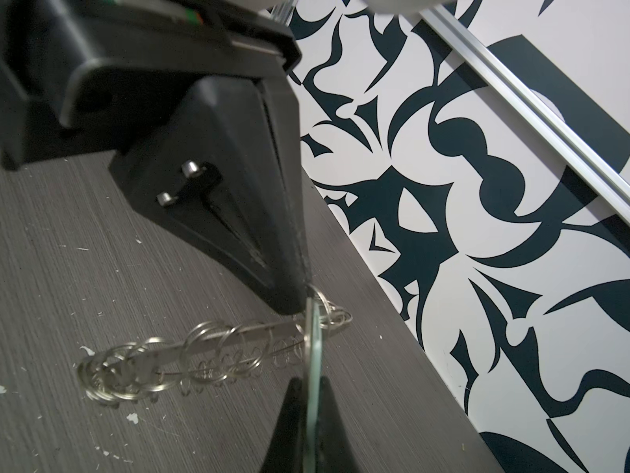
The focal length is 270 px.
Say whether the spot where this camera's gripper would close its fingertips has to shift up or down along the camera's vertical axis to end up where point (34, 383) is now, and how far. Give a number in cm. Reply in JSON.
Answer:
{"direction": "down", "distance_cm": 6.9}

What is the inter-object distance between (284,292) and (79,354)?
0.277 metres

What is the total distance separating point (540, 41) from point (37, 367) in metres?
0.762

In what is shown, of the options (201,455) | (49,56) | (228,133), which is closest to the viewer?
(49,56)

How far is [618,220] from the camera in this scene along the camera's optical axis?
0.422 meters

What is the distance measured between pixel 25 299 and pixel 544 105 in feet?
2.344

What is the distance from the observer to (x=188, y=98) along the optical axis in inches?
2.80

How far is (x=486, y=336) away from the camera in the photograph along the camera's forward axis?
0.560 metres

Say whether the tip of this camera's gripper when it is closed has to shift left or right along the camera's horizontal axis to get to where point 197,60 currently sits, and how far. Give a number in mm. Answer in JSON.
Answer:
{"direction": "left", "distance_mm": 28}

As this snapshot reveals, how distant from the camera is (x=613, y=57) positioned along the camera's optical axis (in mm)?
398

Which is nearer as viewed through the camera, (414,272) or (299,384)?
(299,384)

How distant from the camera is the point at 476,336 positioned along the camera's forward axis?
0.570 meters

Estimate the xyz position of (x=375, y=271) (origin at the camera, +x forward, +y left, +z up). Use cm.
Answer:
(68.4, -15.3, -8.6)

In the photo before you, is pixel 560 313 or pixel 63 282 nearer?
pixel 63 282

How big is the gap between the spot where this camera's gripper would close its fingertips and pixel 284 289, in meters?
0.035

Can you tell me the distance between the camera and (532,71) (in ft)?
1.478

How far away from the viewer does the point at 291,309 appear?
0.107 metres

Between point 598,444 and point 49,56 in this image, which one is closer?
point 49,56

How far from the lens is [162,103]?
0.230 feet

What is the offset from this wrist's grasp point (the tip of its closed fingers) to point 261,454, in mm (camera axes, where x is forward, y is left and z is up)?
(206, 58, -183)

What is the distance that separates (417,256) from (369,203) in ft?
0.544

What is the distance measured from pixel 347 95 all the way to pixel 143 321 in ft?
2.014

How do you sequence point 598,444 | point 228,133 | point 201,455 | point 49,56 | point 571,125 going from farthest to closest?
1. point 598,444
2. point 571,125
3. point 201,455
4. point 228,133
5. point 49,56

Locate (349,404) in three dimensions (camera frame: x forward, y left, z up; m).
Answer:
(0.407, -0.053, -0.243)

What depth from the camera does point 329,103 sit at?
68.8 centimetres

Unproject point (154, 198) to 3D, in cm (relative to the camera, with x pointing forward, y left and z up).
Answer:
(9.9, 6.1, 1.3)

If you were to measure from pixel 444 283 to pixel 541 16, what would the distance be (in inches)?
18.11
